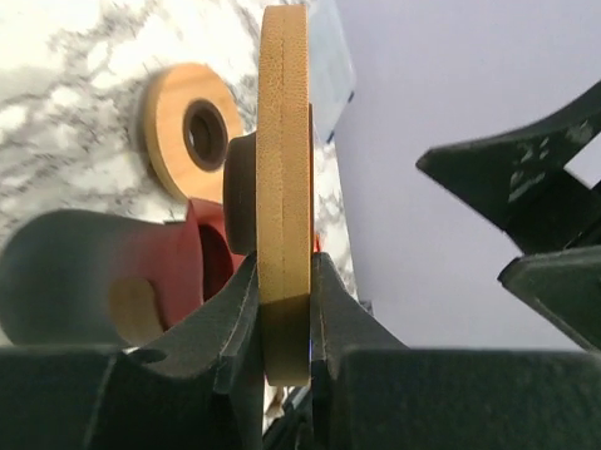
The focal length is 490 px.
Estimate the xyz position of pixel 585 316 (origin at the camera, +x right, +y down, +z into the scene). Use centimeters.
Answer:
(11.0, 3.5, 18.8)

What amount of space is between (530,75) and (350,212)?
332mm

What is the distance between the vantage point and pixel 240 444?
0.211ft

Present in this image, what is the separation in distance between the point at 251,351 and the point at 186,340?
1.3 centimetres

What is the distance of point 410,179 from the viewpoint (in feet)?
2.468

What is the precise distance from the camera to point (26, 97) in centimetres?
29.1

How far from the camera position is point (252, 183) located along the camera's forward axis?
14.4 cm

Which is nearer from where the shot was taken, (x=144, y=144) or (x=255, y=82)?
(x=144, y=144)

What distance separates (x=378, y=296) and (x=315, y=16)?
0.453m

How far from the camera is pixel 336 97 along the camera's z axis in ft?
2.146

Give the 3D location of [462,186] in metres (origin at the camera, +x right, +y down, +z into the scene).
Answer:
(0.088, -0.021, 0.264)

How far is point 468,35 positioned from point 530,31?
80 millimetres

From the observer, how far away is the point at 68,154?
31.6 centimetres

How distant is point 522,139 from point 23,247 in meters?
0.275

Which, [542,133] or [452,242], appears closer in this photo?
[542,133]

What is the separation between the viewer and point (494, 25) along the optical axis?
2.140 ft

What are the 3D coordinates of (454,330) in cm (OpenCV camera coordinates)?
(24.6, 16.7, 78.6)

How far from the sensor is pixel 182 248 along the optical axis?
228 mm

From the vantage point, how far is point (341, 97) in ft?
2.192

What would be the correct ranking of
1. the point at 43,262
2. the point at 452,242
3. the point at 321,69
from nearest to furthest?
the point at 43,262, the point at 321,69, the point at 452,242

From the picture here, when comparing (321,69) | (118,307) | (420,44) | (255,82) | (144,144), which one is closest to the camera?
(118,307)

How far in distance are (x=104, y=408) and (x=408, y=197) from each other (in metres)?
0.747
